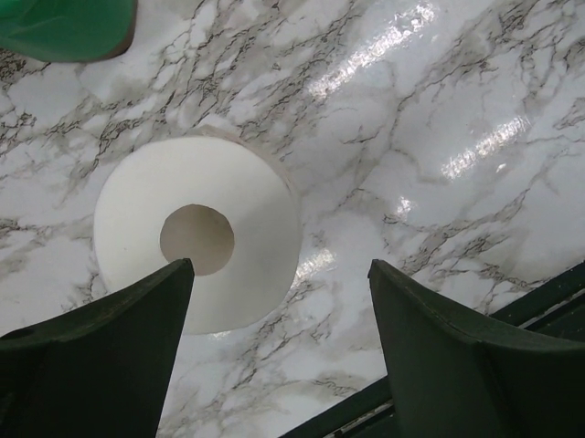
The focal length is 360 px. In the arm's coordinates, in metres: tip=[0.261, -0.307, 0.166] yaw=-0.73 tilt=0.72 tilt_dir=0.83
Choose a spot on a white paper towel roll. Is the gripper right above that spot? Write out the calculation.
White paper towel roll: pixel (224, 205)
Where the gripper would land: (282, 249)
Error right in the picture: about -0.028 m
Error up in the picture: about 0.023 m
Picture right, in the arm's axes = (cos(yaw), sin(yaw)) = (cos(-0.73), sin(-0.73)) = (0.745, -0.667)
Picture up, in the arm's axes = (-sin(yaw), cos(yaw)) = (0.667, 0.745)
Move = error right * picture right + error up * picture up = -0.028 * (0.745, -0.667) + 0.023 * (0.667, 0.745) = (-0.006, 0.036) m
New position = tip + move = (0.261, -0.307) + (-0.006, 0.036) = (0.255, -0.271) m
Distance to move = sqrt((-0.006)^2 + 0.036^2) = 0.036 m
Lined up (within 0.02 m)? 0.036 >= 0.02, so no
